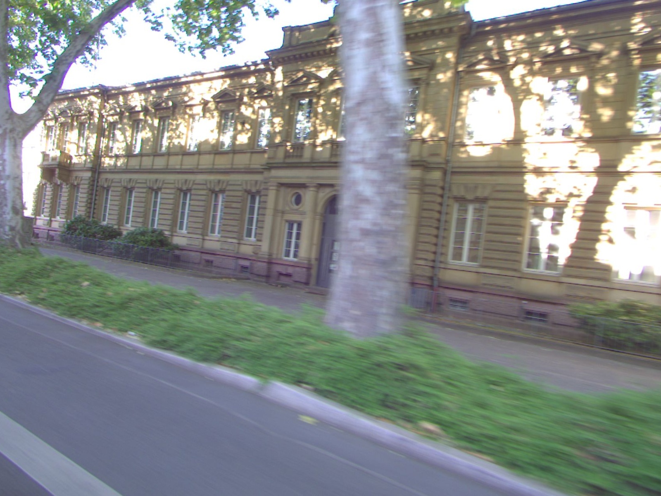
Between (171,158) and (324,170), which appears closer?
(324,170)

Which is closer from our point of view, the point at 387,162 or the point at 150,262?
the point at 387,162

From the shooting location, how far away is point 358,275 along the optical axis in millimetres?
4868

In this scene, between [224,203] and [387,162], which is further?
[224,203]

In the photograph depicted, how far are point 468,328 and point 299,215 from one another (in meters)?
9.15

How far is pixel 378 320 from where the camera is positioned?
15.2ft

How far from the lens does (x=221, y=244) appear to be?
67.4 ft

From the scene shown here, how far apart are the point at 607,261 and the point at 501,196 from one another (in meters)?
3.68

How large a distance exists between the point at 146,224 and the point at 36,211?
12128mm

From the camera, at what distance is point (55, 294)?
7.01 meters

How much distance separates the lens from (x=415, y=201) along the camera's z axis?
15.0 meters

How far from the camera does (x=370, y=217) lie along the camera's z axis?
481 cm

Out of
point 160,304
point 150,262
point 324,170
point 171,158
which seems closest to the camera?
point 160,304

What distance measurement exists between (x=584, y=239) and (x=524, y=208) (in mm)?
1987

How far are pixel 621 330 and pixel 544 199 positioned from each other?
204 inches

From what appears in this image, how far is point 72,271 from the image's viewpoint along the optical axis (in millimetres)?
7527

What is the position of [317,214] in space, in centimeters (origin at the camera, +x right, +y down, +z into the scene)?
(-57, -135, 1730)

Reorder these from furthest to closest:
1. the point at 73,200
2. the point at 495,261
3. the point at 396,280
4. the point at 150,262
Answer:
the point at 73,200, the point at 150,262, the point at 495,261, the point at 396,280

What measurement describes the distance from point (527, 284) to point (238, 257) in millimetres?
12742

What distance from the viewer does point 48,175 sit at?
2814cm

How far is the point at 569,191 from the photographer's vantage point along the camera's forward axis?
1352 centimetres

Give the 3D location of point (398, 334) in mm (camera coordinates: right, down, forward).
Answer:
(762, 945, 4633)

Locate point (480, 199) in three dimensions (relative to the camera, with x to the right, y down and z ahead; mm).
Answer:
(5372, -1680, 14949)
